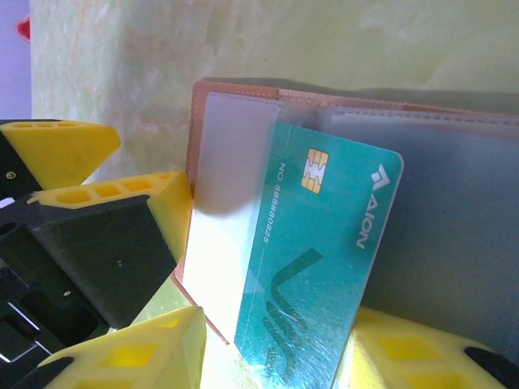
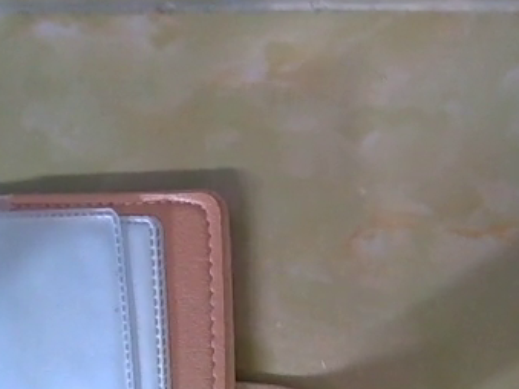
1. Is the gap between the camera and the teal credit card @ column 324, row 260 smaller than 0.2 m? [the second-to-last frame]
yes
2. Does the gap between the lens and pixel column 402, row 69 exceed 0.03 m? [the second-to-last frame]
yes
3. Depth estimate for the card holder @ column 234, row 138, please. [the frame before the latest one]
0.13 m
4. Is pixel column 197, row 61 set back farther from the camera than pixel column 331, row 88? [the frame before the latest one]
yes
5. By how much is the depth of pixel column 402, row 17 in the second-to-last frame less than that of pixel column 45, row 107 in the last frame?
0.07 m
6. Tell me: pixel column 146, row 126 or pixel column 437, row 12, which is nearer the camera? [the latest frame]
pixel column 437, row 12
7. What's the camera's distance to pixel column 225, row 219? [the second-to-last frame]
0.13 m
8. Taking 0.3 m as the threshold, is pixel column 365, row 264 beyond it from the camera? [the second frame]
no
